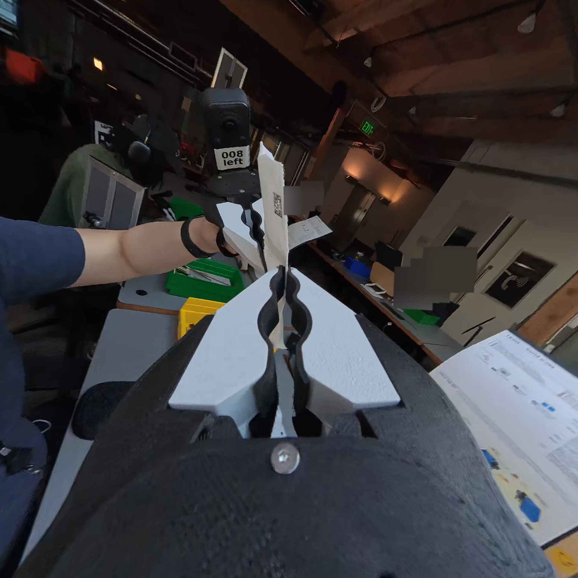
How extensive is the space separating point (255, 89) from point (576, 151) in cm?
531.1

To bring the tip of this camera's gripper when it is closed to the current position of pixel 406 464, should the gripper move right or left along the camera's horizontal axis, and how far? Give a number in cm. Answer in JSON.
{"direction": "right", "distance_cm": 2.5}

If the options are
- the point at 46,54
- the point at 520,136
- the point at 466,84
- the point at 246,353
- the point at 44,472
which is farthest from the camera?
the point at 46,54

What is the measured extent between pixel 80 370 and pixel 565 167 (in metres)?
5.595

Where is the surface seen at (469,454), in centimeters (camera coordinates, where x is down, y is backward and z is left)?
(3.7, -5.4, -4.0)

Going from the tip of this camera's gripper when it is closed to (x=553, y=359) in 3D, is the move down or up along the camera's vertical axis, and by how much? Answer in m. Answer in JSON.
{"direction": "down", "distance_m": 0.165}

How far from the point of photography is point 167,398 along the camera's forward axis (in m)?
0.066

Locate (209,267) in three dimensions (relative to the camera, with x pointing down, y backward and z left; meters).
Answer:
(-0.098, -1.124, 0.371)

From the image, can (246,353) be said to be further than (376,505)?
Yes

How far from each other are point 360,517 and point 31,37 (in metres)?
6.775

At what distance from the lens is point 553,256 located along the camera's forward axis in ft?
11.258

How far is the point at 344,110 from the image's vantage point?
16.347 feet

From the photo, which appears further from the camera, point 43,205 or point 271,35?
point 271,35

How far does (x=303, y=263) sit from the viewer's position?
4068 mm

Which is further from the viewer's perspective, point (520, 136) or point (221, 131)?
point (520, 136)

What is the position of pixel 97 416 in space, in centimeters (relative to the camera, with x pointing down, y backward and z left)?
(25.6, -48.5, 38.2)

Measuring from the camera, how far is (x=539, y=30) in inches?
90.48

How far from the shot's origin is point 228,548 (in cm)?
3.9

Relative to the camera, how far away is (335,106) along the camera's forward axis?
4912 millimetres

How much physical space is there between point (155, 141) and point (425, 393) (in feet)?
4.136

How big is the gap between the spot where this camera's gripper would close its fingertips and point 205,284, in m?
0.858

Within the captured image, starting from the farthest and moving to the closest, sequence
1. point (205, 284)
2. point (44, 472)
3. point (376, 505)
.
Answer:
1. point (205, 284)
2. point (44, 472)
3. point (376, 505)

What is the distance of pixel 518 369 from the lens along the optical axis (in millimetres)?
513

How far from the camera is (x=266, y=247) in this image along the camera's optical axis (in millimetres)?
164

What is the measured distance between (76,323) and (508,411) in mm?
1386

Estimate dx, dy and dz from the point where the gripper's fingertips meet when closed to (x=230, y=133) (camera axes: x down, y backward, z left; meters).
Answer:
(-0.148, -0.098, 0.059)

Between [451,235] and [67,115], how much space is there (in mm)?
6708
